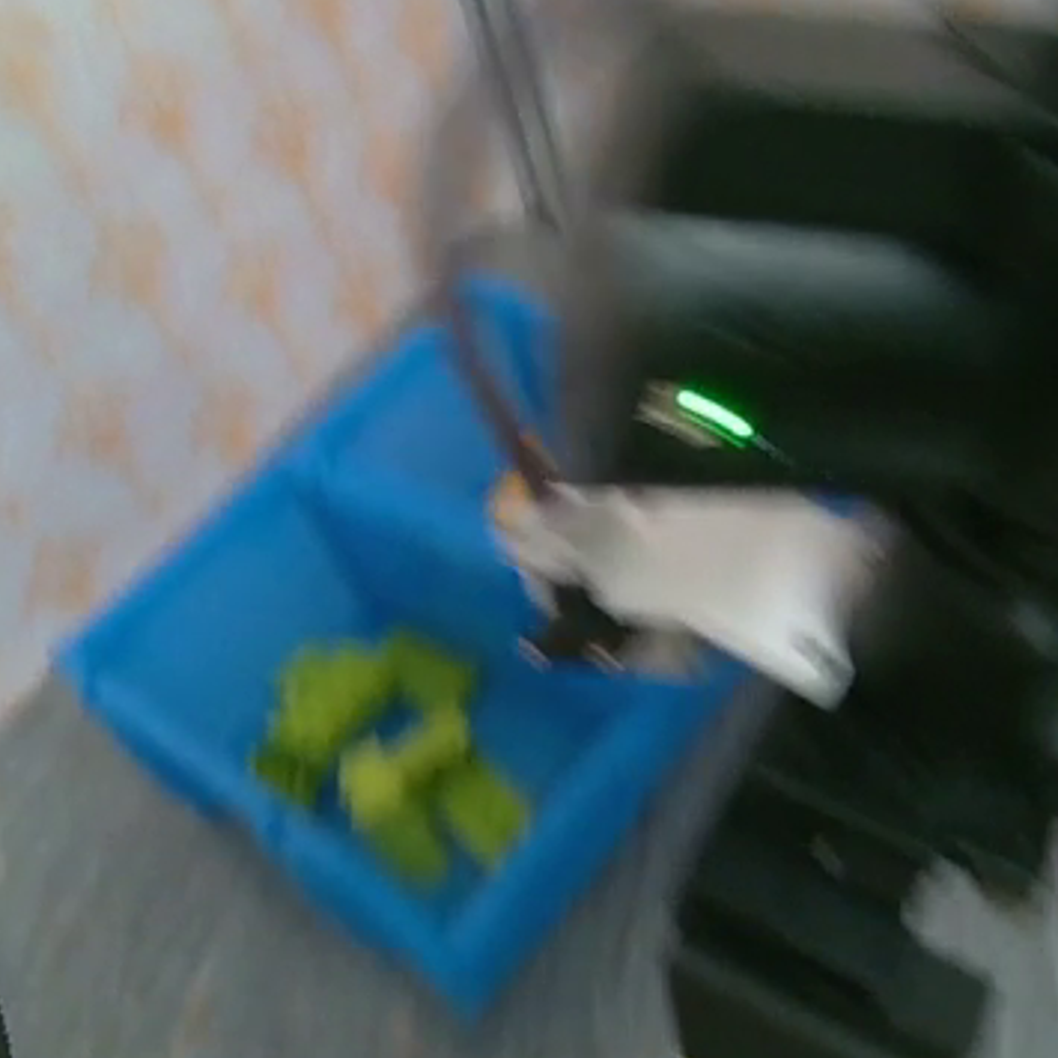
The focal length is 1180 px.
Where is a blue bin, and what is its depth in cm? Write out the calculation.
Position in the image: (359, 537)
Edges: (237, 493), (592, 879)
Apparent span = √((592 − 237)² + (879 − 493)²) = 524 px
True span ≈ 25.2 cm
Depth = focal length × true span / apparent span = 1180 × 25.2 / 524 = 56.7 cm
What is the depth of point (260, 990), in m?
0.52
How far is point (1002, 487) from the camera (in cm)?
19.6
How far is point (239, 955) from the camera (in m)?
0.53
